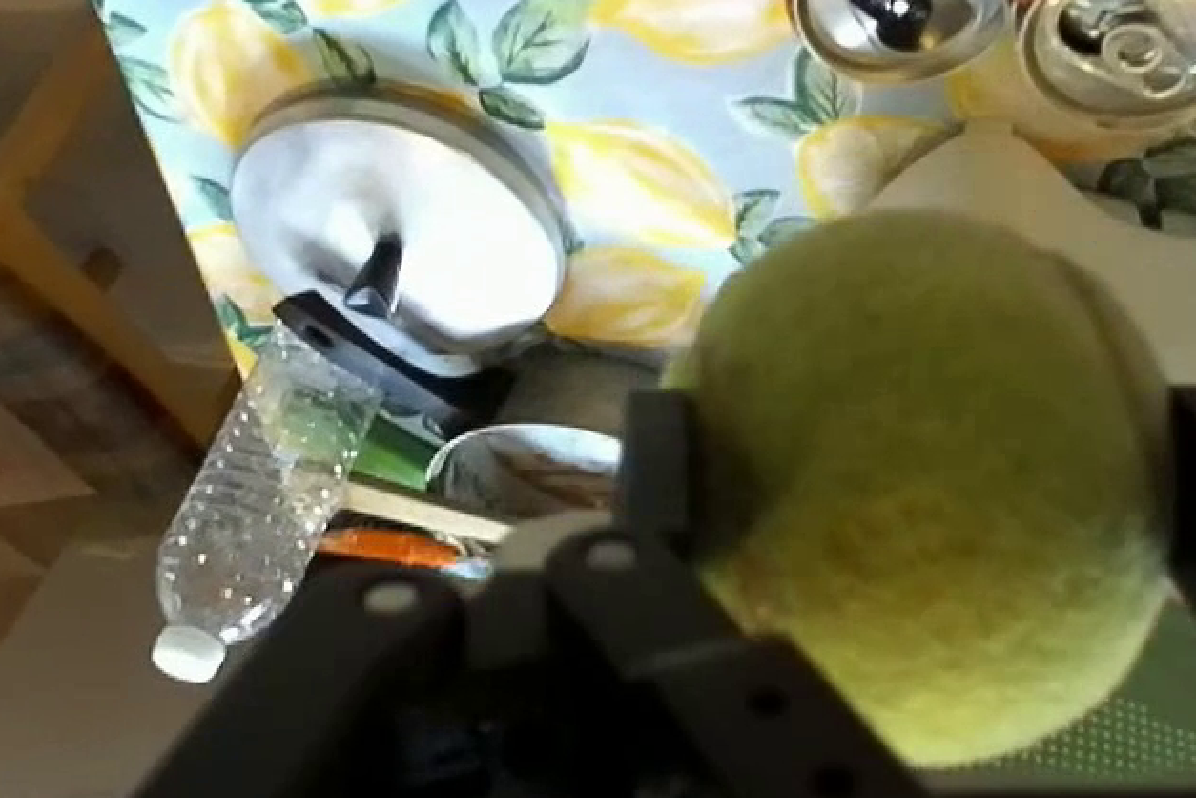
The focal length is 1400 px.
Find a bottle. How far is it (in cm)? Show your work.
Pixel: (258, 508)
Edges: (190, 485), (313, 546)
Apparent span = √((313 - 190)² + (546 - 485)²) = 137 px
Real span ≈ 6.4 cm
Depth = focal length · real span / apparent span = 1400 · 6.4 / 137 = 65.4 cm
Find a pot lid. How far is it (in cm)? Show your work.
Pixel: (393, 212)
Edges: (251, 140), (552, 302)
Apparent span = √((552 - 251)² + (302 - 140)²) = 342 px
Real span ≈ 15.4 cm
Depth = focal length · real span / apparent span = 1400 · 15.4 / 342 = 63.0 cm
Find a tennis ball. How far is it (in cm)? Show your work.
Pixel: (920, 375)
Edges: (722, 290), (1144, 639)
Apparent span = √((1144 - 722)² + (639 - 290)²) = 548 px
Real span ≈ 5.8 cm
Depth = focal length · real span / apparent span = 1400 · 5.8 / 548 = 14.8 cm
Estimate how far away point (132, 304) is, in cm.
200.2
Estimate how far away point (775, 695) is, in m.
0.095
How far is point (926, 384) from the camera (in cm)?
14.0
